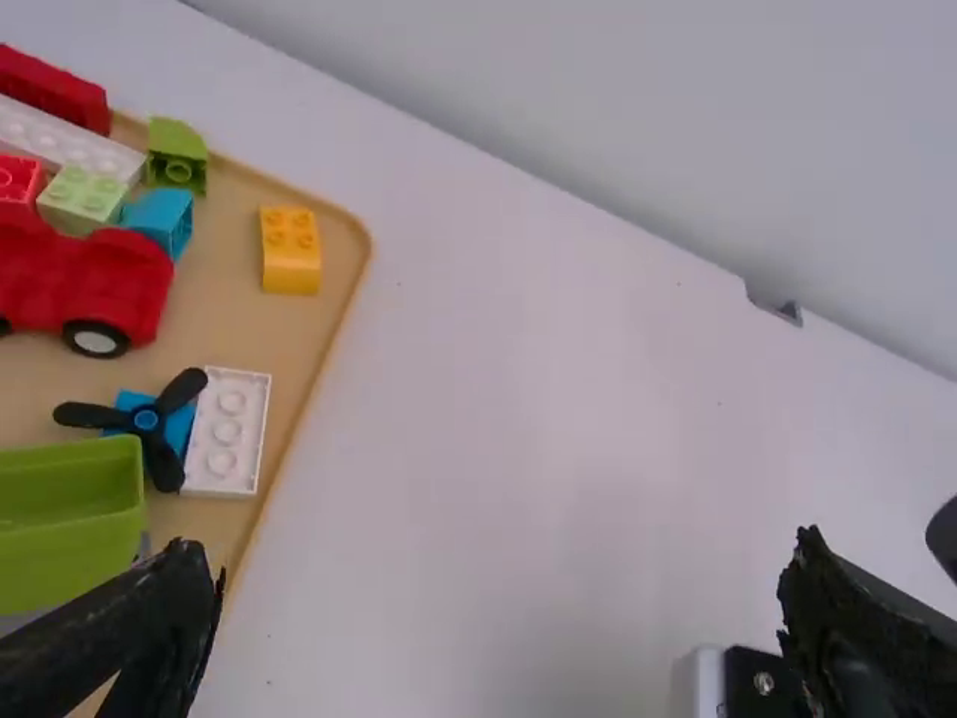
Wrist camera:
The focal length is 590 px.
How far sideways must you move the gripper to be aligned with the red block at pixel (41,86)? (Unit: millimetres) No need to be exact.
246 mm left

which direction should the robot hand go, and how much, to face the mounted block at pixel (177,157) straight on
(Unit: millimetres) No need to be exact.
181 mm left and 33 mm up

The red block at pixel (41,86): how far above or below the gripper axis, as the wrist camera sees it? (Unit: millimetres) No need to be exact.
70 mm up

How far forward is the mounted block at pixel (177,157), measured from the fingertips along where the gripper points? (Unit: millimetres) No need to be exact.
around 280 mm

